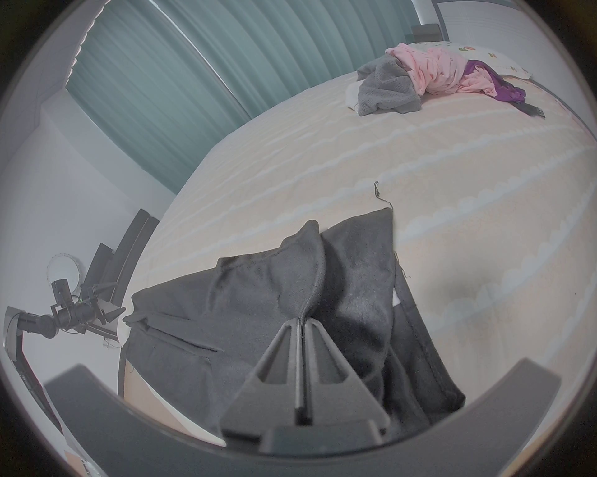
Depth check: is the surface at column 218, row 321 in front of the surface at column 247, row 125 from the camera's point of view? -> Yep
Find the distance between the surface at column 230, row 286 and the camera. I need it in m. -> Around 0.17 m
Along the viewing direction, how far away is the surface at column 344, row 298 in m? -> Around 0.11 m
What's the as-the-crow-flies distance from the surface at column 352, row 274 to the surface at column 209, row 257 in m? -> Around 0.23 m
Please report the distance between the lens and the surface at column 209, row 257. I need it in m. -> Around 0.25 m
What's the camera depth reading for the surface at column 352, row 274 in m? -> Around 0.12 m
Please report the distance between the lens and the surface at column 258, row 285. I need it in m. -> Around 0.15 m
How far is the surface at column 344, row 298 located from the surface at column 218, row 321 in m? -> Around 0.14 m
